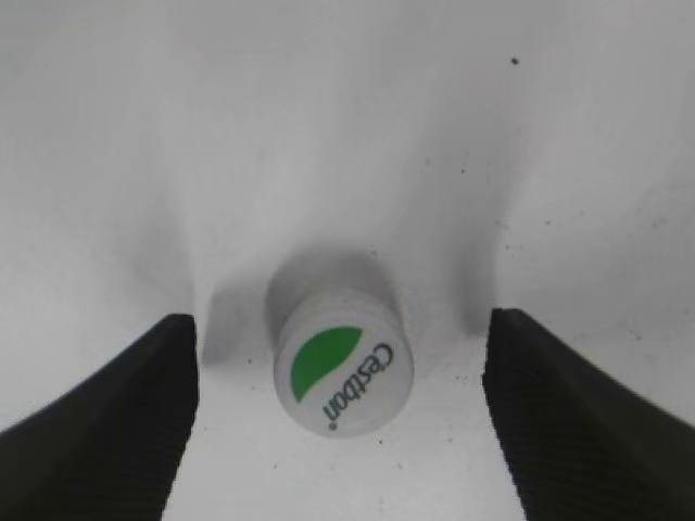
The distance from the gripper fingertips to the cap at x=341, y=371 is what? 0.9 centimeters
